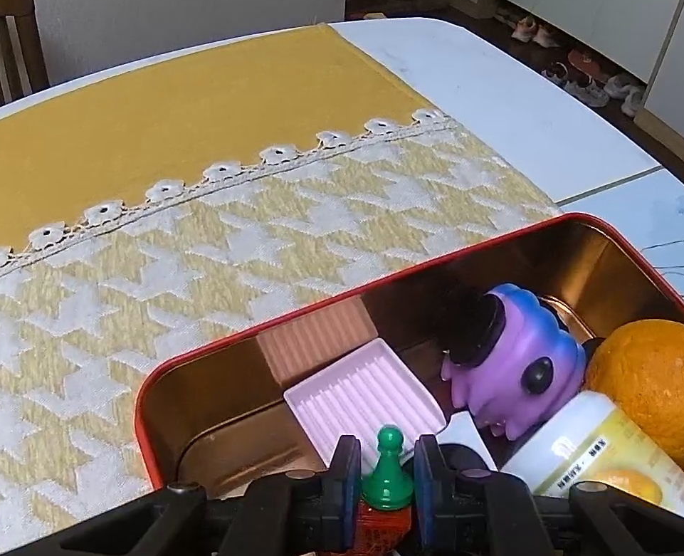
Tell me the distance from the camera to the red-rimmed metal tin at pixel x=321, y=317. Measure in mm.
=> About 166 mm.
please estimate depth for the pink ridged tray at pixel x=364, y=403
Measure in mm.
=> About 181 mm.
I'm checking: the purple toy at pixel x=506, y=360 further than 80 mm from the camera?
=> Yes.
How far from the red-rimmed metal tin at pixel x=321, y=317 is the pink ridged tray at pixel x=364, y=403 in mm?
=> About 37 mm.
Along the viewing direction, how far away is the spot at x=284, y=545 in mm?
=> About 75 mm.
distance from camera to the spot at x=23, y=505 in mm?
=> About 171 mm.
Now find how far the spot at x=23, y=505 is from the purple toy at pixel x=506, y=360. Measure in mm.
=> About 191 mm.
